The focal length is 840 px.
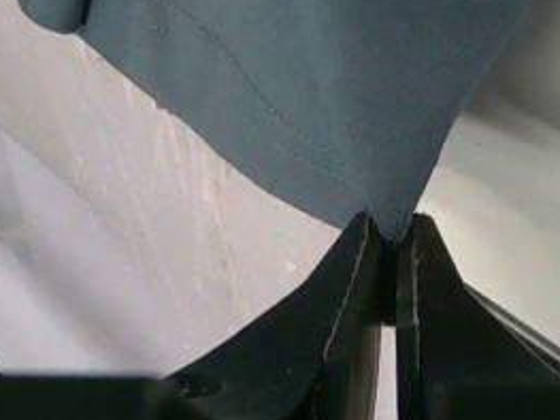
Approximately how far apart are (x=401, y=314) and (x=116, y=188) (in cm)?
25.9

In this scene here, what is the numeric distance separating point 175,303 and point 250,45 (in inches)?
7.73

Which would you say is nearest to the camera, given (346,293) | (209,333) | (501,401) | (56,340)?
(501,401)

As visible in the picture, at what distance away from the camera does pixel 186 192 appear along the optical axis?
29.5 centimetres

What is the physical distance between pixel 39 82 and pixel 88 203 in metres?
0.06

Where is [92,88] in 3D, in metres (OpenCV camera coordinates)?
(-0.064, -0.043, 0.306)

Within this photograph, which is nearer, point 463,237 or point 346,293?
point 346,293

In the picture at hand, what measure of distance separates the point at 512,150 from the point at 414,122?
1.36 inches

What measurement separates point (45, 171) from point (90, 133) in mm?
103

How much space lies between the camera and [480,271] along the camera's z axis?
0.20m

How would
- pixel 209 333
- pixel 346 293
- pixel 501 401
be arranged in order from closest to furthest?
1. pixel 501 401
2. pixel 346 293
3. pixel 209 333

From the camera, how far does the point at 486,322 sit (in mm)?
91

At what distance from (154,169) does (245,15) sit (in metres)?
0.12

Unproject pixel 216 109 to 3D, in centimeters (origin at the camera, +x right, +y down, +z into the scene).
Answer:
(-1.5, -2.5, 21.5)

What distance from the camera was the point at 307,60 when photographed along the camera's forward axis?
17.6 centimetres

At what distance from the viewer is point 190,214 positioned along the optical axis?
30.3cm

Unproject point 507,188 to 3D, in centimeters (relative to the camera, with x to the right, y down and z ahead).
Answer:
(5.1, -0.5, 18.1)

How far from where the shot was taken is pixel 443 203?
0.20 m

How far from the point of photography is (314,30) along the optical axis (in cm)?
16.6

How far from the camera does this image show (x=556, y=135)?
6.38 inches

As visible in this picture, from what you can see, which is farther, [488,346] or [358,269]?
[358,269]

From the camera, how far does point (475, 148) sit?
0.18 meters

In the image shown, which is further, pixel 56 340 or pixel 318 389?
pixel 56 340
